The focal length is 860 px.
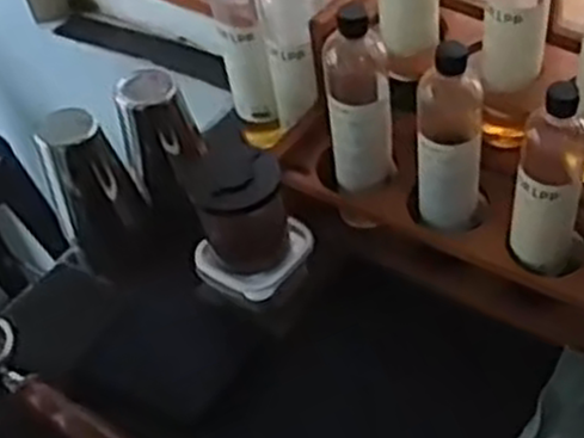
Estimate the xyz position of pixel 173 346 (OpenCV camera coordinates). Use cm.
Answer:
(-11.6, 13.5, 95.5)

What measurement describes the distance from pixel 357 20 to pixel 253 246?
0.25 meters

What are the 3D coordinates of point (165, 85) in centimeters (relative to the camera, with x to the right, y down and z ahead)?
(-12.7, -14.3, 99.7)

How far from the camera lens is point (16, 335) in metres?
0.95

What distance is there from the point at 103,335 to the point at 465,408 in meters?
0.39

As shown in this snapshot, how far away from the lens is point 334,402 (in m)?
0.87

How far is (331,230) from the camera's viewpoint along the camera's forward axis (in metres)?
1.02

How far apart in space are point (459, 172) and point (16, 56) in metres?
0.89

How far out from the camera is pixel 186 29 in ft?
4.49

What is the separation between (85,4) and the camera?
56.53 inches

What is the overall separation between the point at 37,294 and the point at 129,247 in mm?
117

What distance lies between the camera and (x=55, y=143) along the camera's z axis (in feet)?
3.15

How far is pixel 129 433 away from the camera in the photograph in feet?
2.93

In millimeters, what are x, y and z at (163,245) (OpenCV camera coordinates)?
(-140, 32, 1064)

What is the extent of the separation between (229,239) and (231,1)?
396 millimetres

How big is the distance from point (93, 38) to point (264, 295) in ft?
2.07

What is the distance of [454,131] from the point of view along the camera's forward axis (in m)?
0.84

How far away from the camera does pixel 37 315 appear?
40.29 inches
